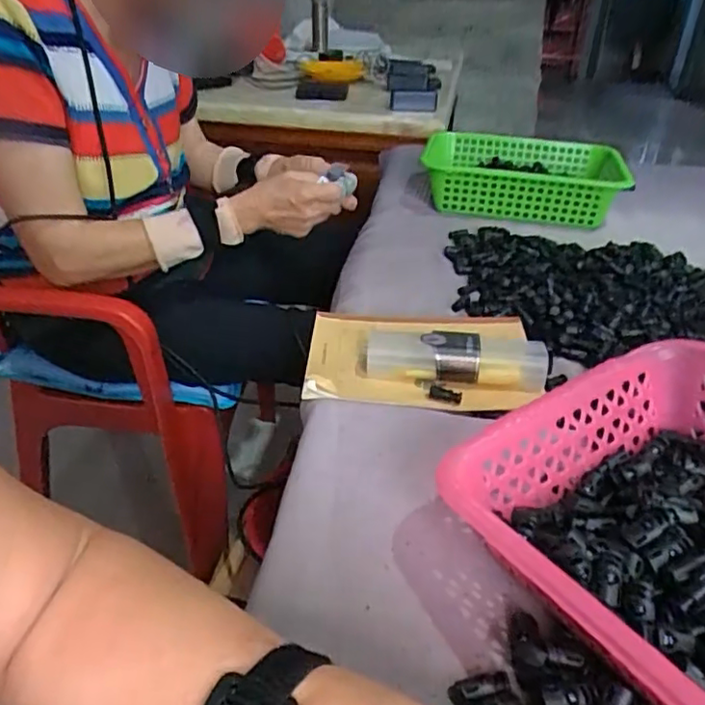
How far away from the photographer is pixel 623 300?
2.035 feet

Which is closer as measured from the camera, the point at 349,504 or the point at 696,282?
the point at 349,504

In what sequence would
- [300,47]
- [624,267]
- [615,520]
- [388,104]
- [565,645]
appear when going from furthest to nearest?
1. [300,47]
2. [388,104]
3. [624,267]
4. [615,520]
5. [565,645]

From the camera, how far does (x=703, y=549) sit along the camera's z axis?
1.024 ft

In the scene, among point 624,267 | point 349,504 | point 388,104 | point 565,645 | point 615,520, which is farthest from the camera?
point 388,104

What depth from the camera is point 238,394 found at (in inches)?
32.46

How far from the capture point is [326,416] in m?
0.482

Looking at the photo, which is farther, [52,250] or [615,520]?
[52,250]

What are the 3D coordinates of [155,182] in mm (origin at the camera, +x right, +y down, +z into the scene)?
(-267, -230, 827)

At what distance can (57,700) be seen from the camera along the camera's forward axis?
0.265 meters

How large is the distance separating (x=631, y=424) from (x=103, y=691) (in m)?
0.344

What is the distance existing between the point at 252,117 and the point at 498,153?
0.951m

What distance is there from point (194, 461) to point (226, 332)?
0.191 meters

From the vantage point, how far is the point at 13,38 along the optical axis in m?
0.612

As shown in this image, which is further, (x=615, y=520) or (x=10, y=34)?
(x=10, y=34)

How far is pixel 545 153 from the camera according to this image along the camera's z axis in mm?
976

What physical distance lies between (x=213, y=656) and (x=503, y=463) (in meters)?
0.196

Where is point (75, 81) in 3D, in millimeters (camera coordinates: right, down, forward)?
(-310, -304, 684)

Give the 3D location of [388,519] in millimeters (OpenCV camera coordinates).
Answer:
(24, 109, 399)

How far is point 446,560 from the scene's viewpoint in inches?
14.65

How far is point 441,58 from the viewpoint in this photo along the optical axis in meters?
2.165

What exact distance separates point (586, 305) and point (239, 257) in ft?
1.452

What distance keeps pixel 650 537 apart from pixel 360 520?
6.65 inches
